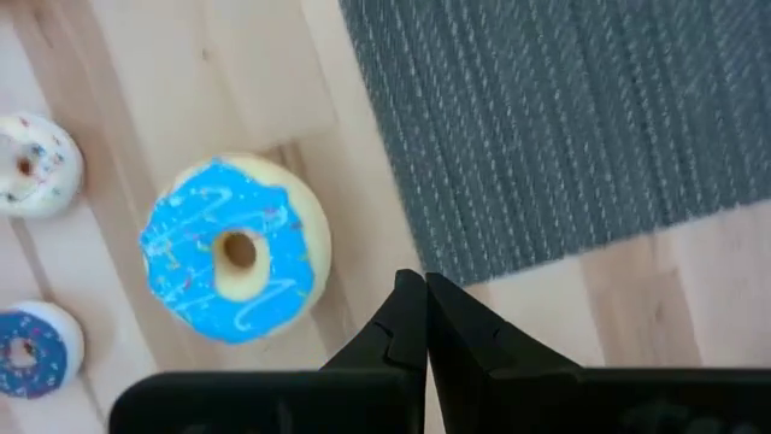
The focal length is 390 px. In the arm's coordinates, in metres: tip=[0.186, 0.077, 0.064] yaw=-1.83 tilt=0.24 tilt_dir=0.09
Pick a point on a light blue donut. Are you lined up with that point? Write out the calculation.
Light blue donut: at (235, 265)
Spot straight below the gripper: (423, 236)
Gap right in the picture ≈ -0.085 m
Gap up in the picture ≈ -0.012 m
Picture right, in the arm's axes = (cos(yaw), sin(yaw)) = (cos(-1.83), sin(-1.83)) = (-0.256, -0.967)
Picture up, in the arm's axes = (-sin(yaw), cos(yaw)) = (0.967, -0.256)
Move = gap right · picture right + gap up · picture up = -0.085 · (-0.256, -0.967) + (-0.012) · (0.967, -0.256) = (0.010, 0.085) m
Goal = tip + move = (0.186, 0.077) + (0.010, 0.085) = (0.196, 0.162) m
Distance to move = √(0.010² + 0.085²) = 0.086 m
Lined up (within 0.02 m)? 0.086 ≥ 0.02, so no
